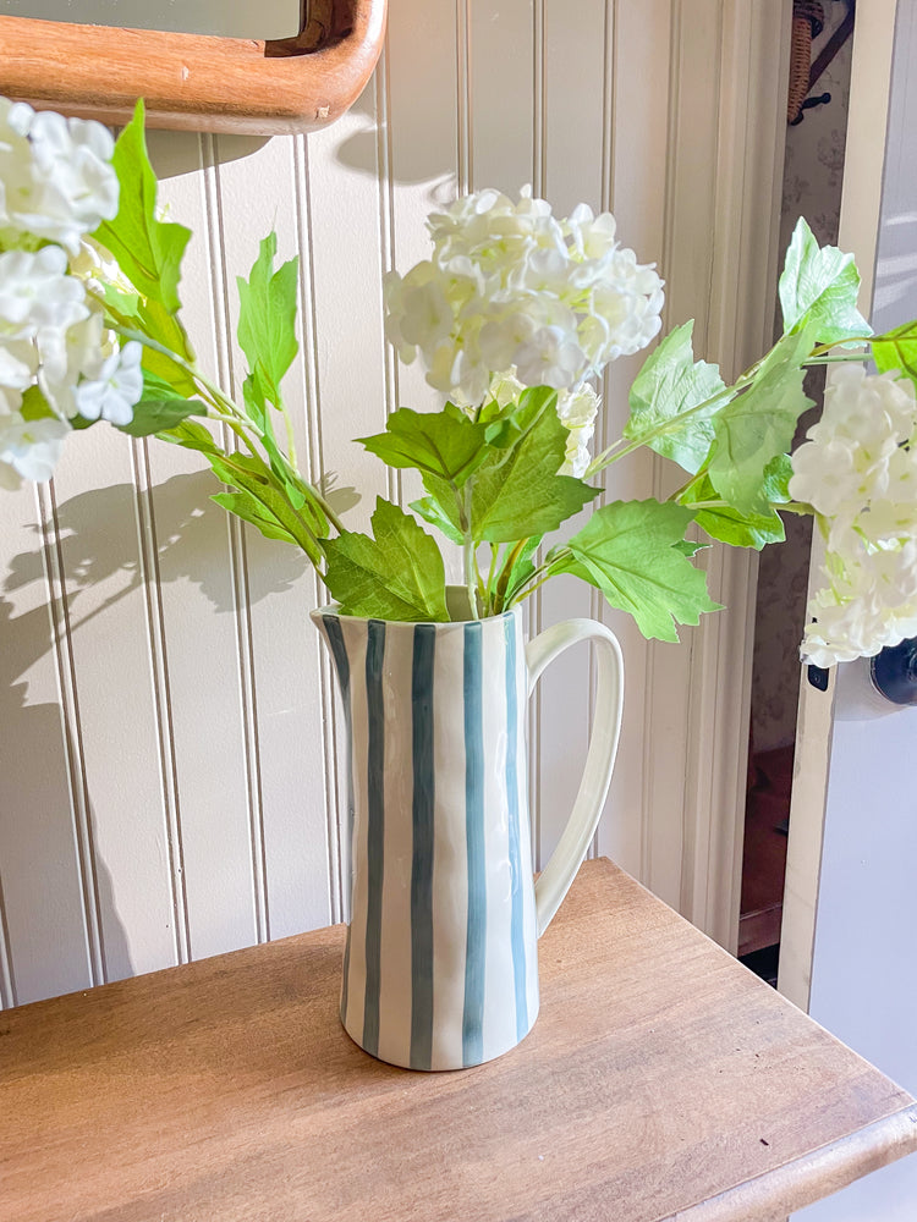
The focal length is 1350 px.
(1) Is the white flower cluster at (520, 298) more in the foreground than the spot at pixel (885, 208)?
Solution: yes
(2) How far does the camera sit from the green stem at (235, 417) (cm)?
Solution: about 63 centimetres
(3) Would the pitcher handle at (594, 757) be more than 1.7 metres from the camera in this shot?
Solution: no
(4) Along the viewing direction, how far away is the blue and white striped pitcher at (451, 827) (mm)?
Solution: about 668 millimetres
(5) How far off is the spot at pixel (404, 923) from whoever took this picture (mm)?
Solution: about 679 millimetres
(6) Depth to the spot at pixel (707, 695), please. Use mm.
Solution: about 997 millimetres
